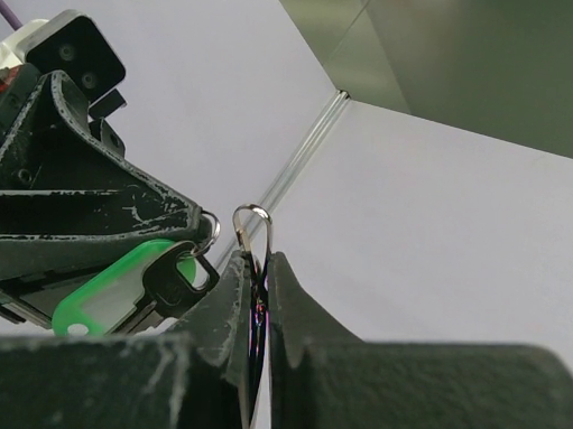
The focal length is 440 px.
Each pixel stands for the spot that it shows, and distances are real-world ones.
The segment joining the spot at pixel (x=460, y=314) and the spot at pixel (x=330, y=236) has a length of twenty-nine centimetres.
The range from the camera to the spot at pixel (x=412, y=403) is three centimetres.
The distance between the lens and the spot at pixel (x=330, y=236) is ninety centimetres.
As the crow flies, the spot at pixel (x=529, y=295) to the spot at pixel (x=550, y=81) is sixty centimetres.
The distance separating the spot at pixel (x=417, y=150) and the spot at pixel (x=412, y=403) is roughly ninety-two centimetres.
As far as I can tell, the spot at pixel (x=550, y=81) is one hundred two centimetres from the camera.
